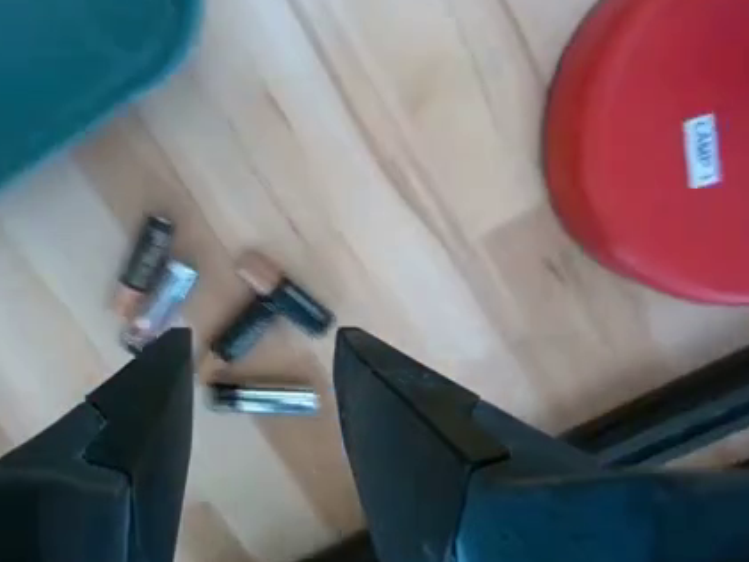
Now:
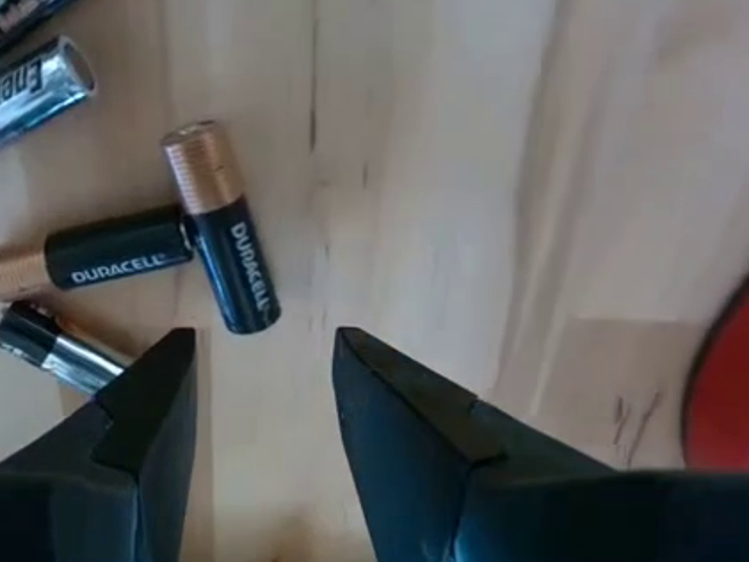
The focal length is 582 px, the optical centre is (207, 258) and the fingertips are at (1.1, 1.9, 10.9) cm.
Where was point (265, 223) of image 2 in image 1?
[301, 281]
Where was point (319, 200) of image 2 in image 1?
[319, 258]
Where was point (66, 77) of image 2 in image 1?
[186, 269]
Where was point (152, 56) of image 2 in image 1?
[212, 242]
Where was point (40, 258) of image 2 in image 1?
[211, 354]
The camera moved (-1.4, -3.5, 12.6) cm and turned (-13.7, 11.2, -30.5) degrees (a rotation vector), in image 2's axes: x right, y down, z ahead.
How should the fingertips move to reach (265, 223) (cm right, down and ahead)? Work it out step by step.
Match in image 1: (301, 281)
Lens distortion: small
Corrected for the turn = (301, 281) rotated by (13.7, -11.2, 30.5) degrees = (204, 162)
Parallax in x = 204 − 265 = -61 px
Pixels from centre = 204 − 207 = -3 px
Depth = (focal length × move right − pixels from centre × move ahead) ÷ parallax = (582 × (-1.4) − (-3) × 12.6) ÷ (-61) = (-814.8 − (-37.8)) ÷ (-61) = -777 ÷ (-61) = 12.7 cm
Right of the camera = (x − centre x) × depth ÷ focal length = (265 − 207) × 12.7 ÷ 582 = 1.3 cm
Down from the camera = (y − centre y) × depth ÷ focal length = (223 − 258) × 12.7 ÷ 582 = -0.8 cm
From the fingertips = (right, down, depth) − fingertips = (1.3, -0.8, 12.7) − (1.1, 1.9, 10.9) = (0.2, -2.7, 1.8) cm
Between the fingers? no
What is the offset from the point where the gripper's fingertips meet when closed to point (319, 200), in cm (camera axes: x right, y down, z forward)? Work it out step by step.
Match in image 1: (319, 258)
Lens distortion: small
Corrected for the turn = (319, 258) rotated by (13.7, -11.2, 30.5) degrees = (231, 152)
Parallax in x = 231 − 319 = -88 px
Pixels from centre = 231 − 207 = 24 px
Depth = (focal length × move right − pixels from centre × move ahead) ÷ parallax = (582 × (-1.4) − 24 × 12.6) ÷ (-88) = (-814.8 − 302.4) ÷ (-88) = -1117.2 ÷ (-88) = 12.7 cm
Right of the camera = (x − centre x) × depth ÷ focal length = (319 − 207) × 12.7 ÷ 582 = 2.4 cm
Down from the camera = (y − centre y) × depth ÷ focal length = (200 − 258) × 12.7 ÷ 582 = -1.3 cm
From the fingertips = (right, down, depth) − fingertips = (2.4, -1.3, 12.7) − (1.1, 1.9, 10.9) = (1.3, -3.2, 1.8) cm
Between the fingers? no
